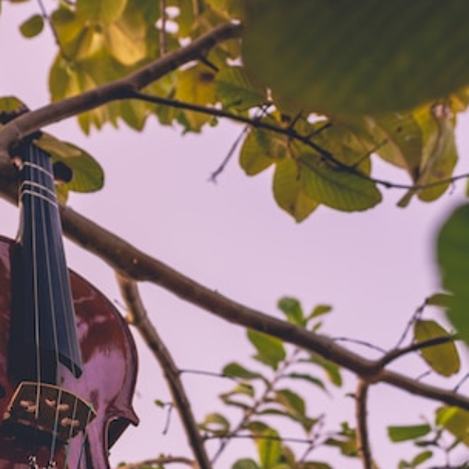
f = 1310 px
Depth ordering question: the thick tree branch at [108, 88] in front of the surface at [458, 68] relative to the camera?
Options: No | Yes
No
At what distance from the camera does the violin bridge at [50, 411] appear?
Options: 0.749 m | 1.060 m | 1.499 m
0.749 m
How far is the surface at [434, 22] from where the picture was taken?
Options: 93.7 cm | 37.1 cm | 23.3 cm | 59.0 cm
37.1 cm
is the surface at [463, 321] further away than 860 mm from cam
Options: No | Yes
No
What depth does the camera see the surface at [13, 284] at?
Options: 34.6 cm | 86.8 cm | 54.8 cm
86.8 cm
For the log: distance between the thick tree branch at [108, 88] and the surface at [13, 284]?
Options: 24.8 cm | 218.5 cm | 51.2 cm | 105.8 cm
24.8 cm
